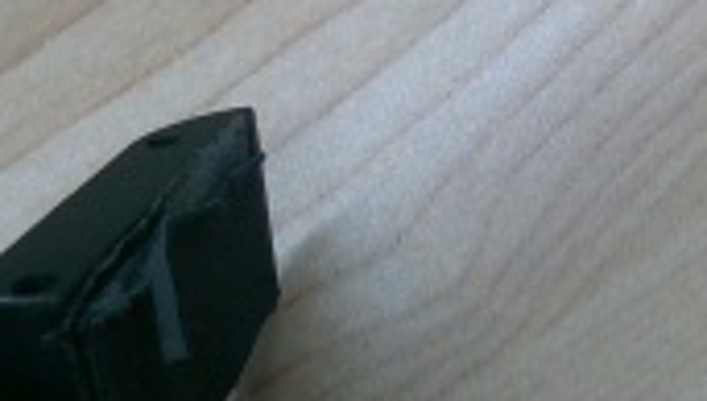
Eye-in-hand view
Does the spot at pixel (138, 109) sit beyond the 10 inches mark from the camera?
No
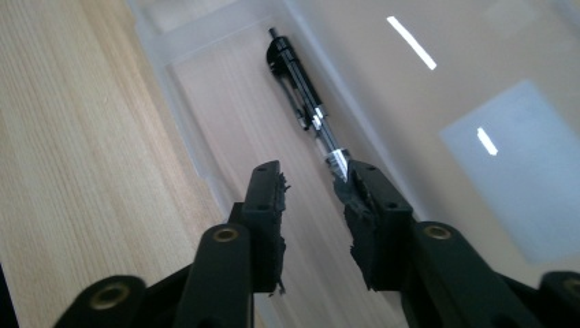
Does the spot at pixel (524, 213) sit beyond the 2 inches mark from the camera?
Yes
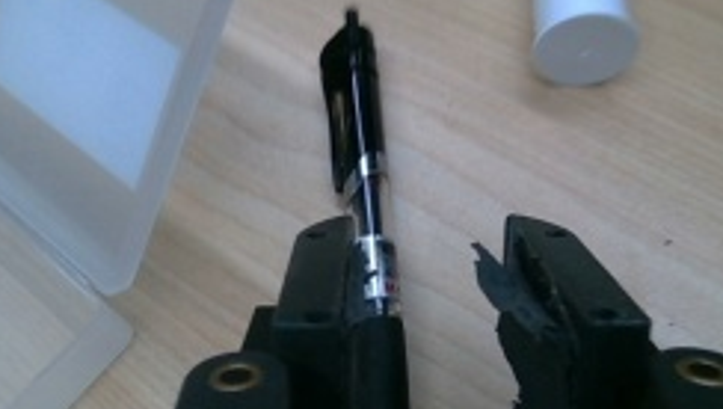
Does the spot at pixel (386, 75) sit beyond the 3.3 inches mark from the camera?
Yes
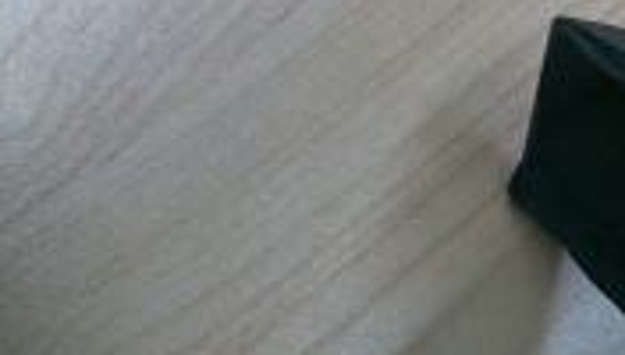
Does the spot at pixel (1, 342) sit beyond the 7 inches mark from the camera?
No
